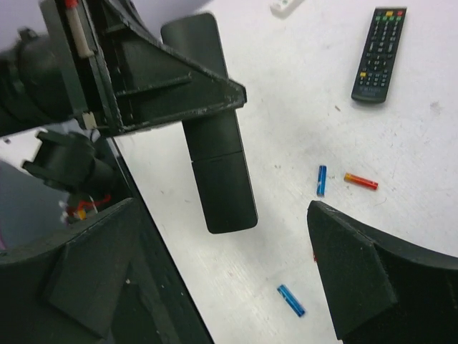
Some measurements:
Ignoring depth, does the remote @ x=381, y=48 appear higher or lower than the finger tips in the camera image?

higher

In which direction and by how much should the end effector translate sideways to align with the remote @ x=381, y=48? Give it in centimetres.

23.7 centimetres to the right

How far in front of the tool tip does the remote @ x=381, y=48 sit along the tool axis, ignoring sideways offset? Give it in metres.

0.334 metres

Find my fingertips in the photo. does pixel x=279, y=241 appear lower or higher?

lower

